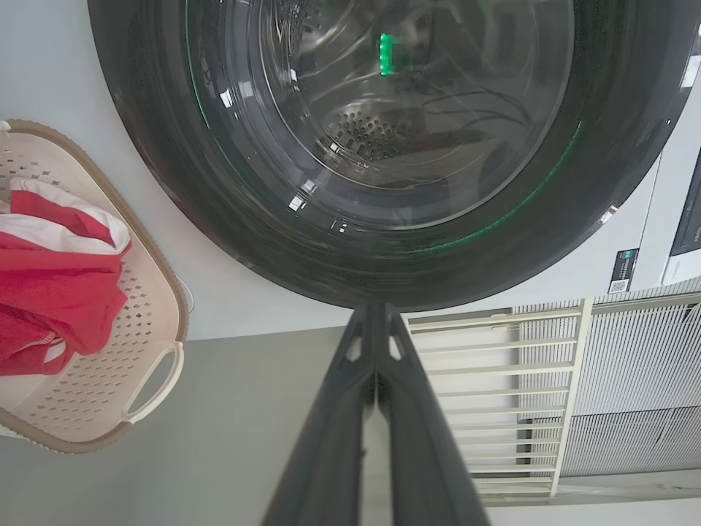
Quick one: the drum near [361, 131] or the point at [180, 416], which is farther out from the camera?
the point at [180, 416]
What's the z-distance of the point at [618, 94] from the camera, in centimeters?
25.8 cm
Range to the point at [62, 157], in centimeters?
36.0 cm
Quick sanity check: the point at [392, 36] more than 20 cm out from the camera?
yes
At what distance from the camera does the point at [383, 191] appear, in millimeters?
381 mm
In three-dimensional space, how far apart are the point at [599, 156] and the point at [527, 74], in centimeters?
9.5 cm
